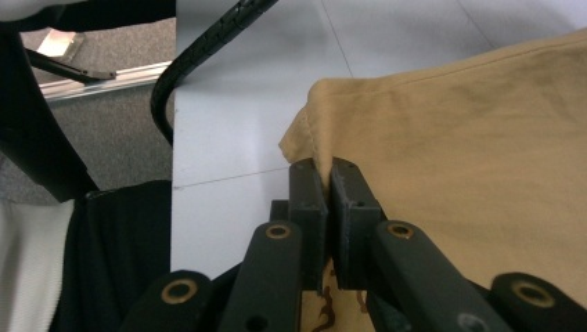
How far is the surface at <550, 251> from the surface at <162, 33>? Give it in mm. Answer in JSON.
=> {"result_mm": 1351}
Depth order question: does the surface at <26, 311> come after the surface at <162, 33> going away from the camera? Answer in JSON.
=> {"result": false}
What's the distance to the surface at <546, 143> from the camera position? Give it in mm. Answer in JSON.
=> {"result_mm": 145}
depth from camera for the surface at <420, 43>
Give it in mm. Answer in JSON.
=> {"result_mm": 193}
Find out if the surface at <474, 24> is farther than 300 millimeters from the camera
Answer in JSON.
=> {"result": false}
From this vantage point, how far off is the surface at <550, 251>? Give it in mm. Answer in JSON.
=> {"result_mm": 104}
